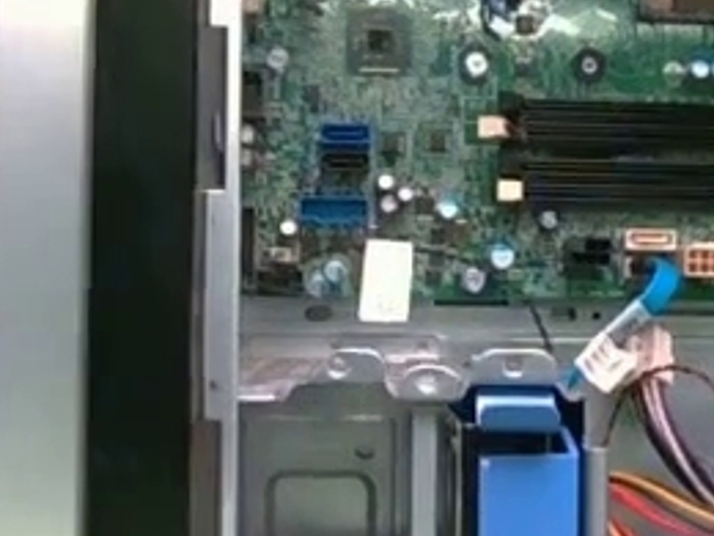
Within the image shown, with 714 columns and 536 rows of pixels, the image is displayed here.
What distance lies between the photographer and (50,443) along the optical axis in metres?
0.384

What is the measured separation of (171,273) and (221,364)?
0.020 metres

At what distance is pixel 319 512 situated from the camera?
14.97 inches

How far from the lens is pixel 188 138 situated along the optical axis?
0.692 ft

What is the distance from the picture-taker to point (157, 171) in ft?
0.692

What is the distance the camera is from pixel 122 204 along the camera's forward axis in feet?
0.691

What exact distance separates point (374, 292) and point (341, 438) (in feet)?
0.295

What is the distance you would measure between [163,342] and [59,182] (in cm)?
19.3

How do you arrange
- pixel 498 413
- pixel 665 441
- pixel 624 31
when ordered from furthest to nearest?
1. pixel 624 31
2. pixel 665 441
3. pixel 498 413

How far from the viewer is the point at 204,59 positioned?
21.4cm

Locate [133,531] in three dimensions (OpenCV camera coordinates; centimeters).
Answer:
(-4.1, 4.9, 20.8)

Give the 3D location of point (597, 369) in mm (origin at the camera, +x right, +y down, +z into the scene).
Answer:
(71, 30, 316)

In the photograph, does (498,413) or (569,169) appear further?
(569,169)

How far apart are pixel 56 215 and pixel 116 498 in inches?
7.71

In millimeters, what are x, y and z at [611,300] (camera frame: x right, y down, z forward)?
(87, 11, 366)

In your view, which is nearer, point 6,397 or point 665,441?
point 665,441

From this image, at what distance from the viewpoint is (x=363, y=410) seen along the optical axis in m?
0.381

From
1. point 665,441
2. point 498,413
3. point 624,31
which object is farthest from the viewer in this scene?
point 624,31

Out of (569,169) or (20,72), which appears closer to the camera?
(569,169)

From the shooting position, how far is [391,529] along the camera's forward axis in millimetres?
379

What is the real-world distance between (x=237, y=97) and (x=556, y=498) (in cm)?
10.4

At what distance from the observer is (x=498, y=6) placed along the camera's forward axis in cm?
36.7

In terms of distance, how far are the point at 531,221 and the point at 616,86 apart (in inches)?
2.20
